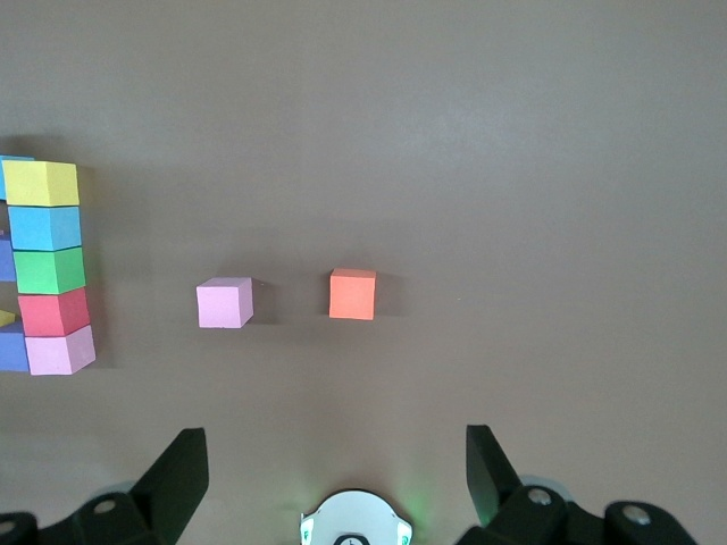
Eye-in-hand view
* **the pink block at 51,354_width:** 5.7cm
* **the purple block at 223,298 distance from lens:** 61.2cm
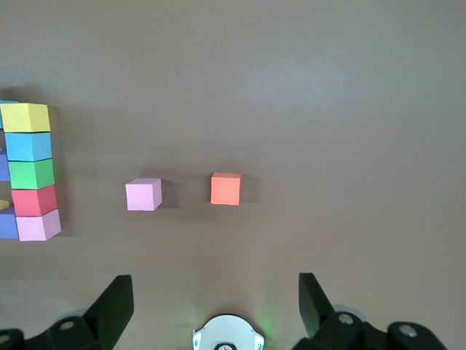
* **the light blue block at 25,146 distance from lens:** 60.7cm
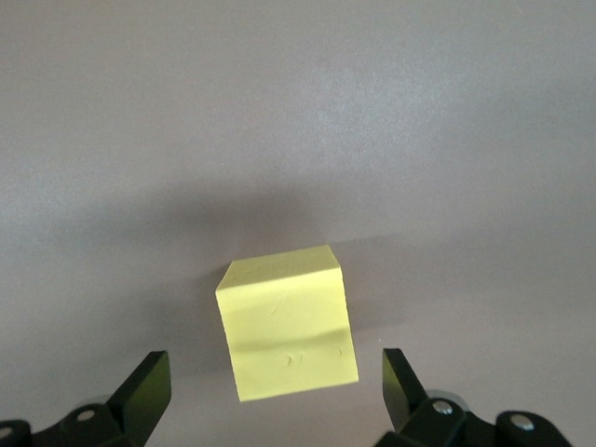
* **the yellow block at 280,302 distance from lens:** 17.5cm
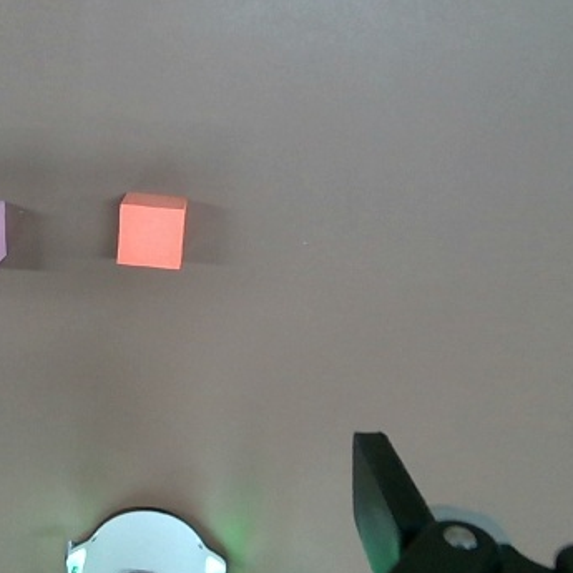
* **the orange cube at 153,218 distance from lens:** 61.0cm
